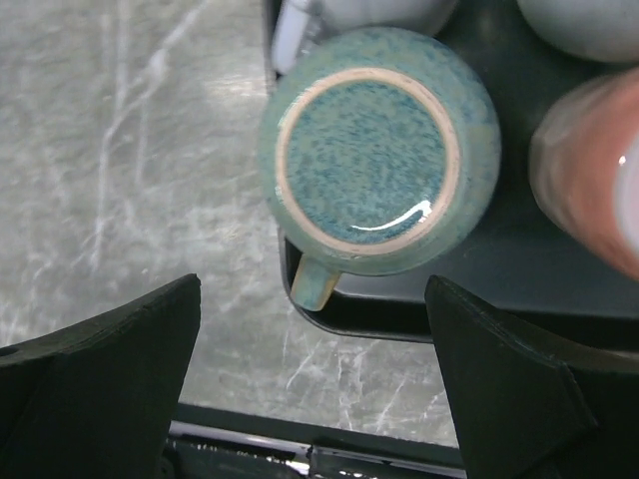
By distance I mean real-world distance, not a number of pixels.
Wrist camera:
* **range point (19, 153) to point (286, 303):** 23.6 centimetres
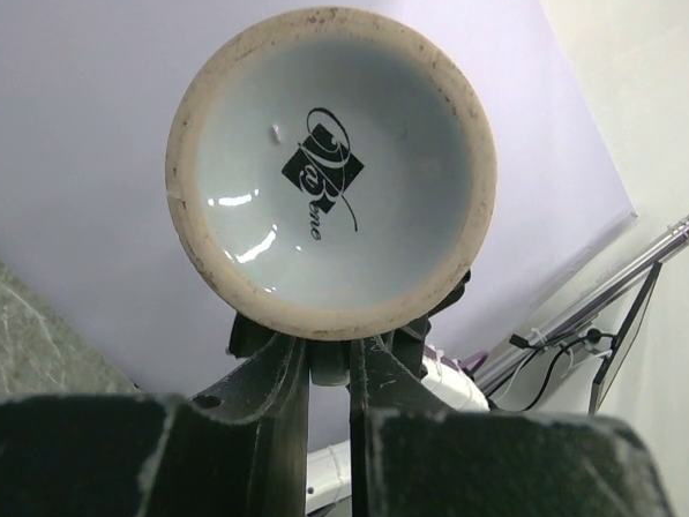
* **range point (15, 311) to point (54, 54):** 34.3 centimetres
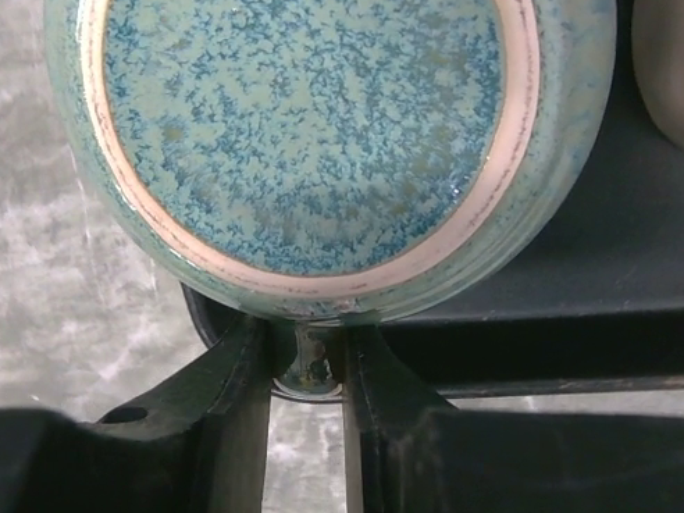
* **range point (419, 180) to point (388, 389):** 3.4 centimetres
